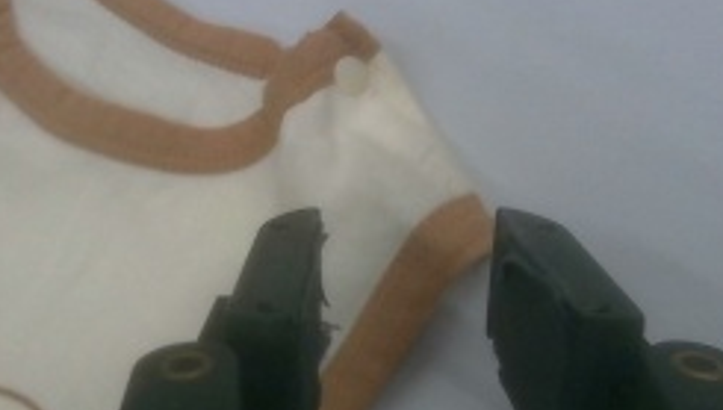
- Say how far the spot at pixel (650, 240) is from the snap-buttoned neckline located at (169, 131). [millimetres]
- about 114 millimetres
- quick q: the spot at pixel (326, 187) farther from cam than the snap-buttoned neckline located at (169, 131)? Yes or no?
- no
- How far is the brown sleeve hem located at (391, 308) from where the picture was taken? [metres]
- about 0.119 metres
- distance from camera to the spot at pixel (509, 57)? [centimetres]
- about 16.2 centimetres
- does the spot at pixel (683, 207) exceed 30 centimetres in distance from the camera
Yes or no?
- no
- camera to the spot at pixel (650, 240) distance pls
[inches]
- about 5.5 inches
